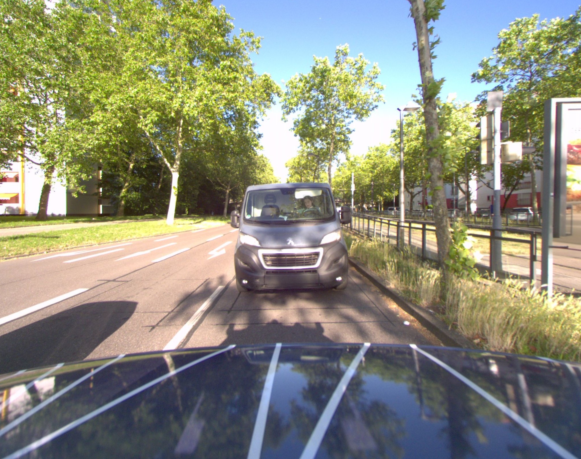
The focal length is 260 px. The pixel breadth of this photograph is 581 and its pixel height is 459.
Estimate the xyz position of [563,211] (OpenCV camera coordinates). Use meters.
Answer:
(3.27, -0.23, 3.31)

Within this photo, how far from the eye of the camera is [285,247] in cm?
427

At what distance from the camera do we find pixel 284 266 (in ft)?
13.6

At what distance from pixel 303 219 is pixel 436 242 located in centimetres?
258

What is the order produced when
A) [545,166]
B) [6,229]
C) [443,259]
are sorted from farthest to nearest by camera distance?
[6,229], [443,259], [545,166]

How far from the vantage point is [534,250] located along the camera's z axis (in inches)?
143

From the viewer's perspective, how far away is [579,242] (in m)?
3.37

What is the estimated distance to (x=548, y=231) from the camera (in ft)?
11.2

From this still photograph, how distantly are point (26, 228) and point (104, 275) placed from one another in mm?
14850

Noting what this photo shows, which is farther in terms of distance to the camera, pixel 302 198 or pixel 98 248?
pixel 98 248

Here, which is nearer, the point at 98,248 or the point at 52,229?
the point at 98,248

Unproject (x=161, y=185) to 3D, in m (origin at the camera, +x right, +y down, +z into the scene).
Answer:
(-19.97, -6.71, 38.51)

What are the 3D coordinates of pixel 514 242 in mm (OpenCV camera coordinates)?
(3195, 172, 3938)

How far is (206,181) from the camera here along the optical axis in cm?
5330

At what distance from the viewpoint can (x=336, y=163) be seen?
29.9 meters

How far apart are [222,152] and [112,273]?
19.7 meters

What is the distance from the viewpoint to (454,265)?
4170 millimetres

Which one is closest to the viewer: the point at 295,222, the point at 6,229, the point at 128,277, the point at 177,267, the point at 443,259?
the point at 443,259

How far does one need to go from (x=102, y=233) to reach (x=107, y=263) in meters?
7.99

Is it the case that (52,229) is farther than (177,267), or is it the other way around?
(52,229)

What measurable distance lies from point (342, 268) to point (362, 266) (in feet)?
8.93

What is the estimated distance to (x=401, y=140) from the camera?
7.81 metres

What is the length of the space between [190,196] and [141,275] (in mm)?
41812
